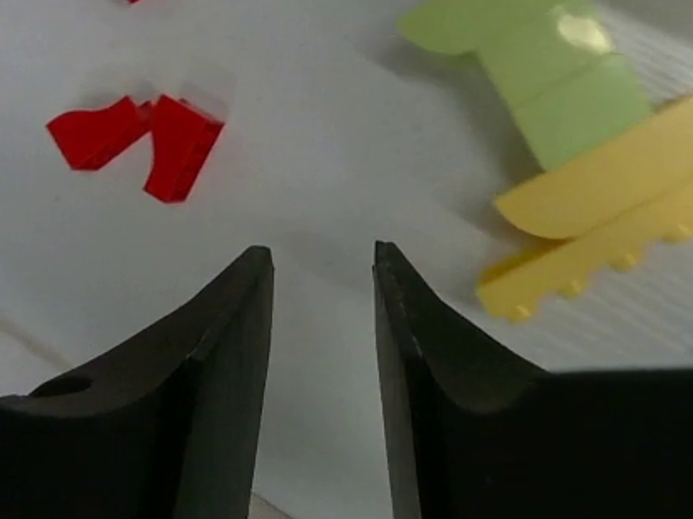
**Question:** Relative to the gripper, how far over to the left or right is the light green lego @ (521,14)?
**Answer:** right 5.2 centimetres

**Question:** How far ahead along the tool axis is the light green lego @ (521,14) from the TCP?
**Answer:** 6.4 centimetres

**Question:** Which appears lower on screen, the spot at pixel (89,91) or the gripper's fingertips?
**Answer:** the gripper's fingertips

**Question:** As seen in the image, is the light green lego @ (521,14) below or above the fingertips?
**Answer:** above

